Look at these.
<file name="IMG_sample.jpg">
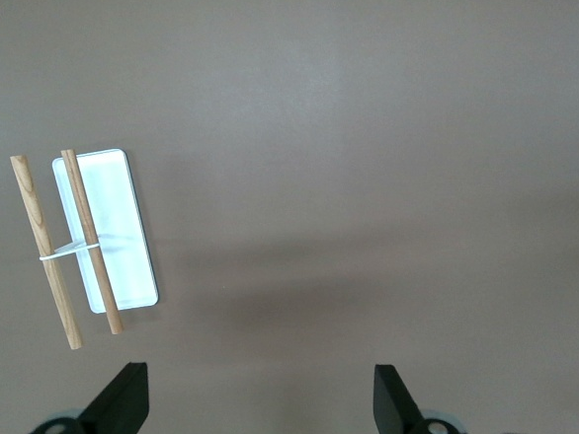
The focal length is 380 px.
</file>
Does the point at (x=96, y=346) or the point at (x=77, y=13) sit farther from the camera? The point at (x=96, y=346).
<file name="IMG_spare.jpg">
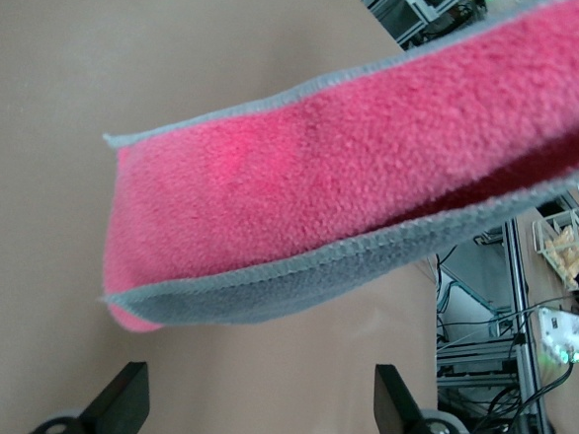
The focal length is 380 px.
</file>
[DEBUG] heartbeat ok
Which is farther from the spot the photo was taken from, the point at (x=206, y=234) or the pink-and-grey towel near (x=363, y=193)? The point at (x=206, y=234).
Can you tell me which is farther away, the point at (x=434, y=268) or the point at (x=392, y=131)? The point at (x=434, y=268).
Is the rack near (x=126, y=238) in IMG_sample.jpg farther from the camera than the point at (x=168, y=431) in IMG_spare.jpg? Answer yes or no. Yes.
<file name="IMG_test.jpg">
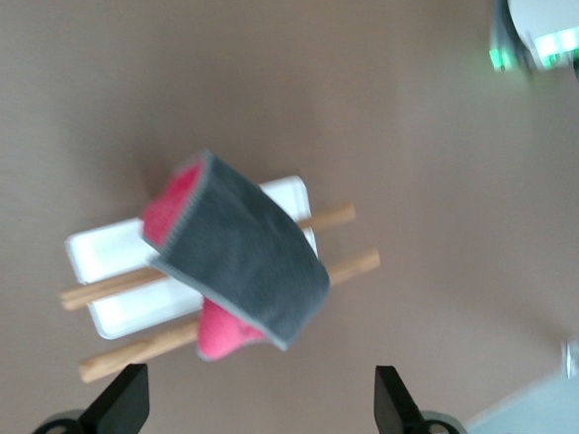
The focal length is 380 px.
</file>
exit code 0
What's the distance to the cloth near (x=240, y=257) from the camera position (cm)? ~24.1 cm.
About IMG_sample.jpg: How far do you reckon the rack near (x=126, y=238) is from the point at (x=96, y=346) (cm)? ~19.0 cm.
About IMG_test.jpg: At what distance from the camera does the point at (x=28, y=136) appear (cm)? ~31.9 cm.
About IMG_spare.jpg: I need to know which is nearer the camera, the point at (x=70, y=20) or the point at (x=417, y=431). The point at (x=417, y=431).
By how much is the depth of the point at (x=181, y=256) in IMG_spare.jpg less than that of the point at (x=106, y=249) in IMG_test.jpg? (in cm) 21.6 cm.
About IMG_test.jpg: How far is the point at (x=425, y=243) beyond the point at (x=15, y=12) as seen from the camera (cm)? ~22.0 cm.
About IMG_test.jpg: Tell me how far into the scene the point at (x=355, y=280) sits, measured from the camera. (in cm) ~48.3 cm.
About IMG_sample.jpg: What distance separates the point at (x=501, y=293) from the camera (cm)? ~59.7 cm.
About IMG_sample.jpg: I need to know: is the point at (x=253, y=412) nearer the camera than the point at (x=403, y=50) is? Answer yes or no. No.
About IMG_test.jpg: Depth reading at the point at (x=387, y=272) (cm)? ~50.5 cm.
